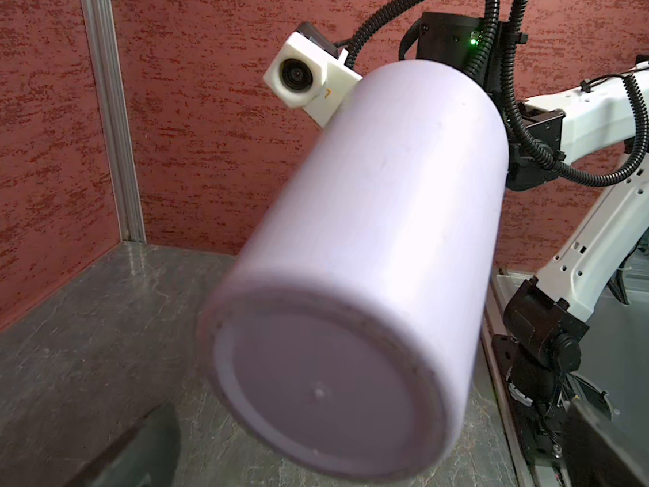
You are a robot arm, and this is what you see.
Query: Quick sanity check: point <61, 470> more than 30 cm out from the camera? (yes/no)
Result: yes
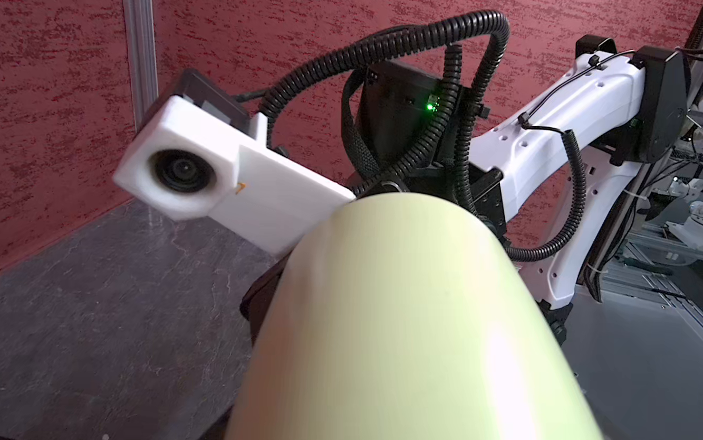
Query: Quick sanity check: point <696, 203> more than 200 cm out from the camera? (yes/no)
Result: no
